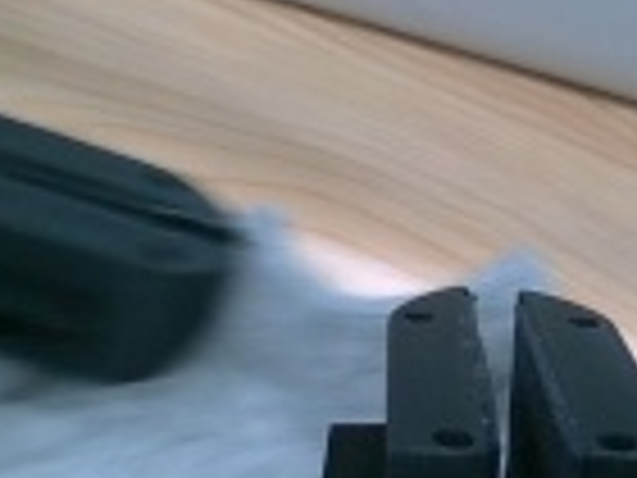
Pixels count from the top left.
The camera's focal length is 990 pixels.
[request] Check: pixel (425, 15) nearer than 30 cm to camera?
[reply] Yes
[request] Say the depth of pixel (52, 102). I need it in cm. Answer in a sentence.
[reply] The depth is 20.1 cm.
[request] Pixel (457, 439) is less than 20 cm from camera, true?
[reply] Yes
[request] Determine whether pixel (279, 79) is positioned farther from the camera than pixel (516, 207).
[reply] Yes
[request] Taking depth into account, what's the distance between pixel (429, 311) and pixel (279, 79), in cm? Answer in a sentence.
[reply] It comes to 10.7 cm.
[request] How far into the scene is pixel (361, 207), counting from the camera, in cm? Tell me briefly.
[reply] Somewhere near 17.1 cm.
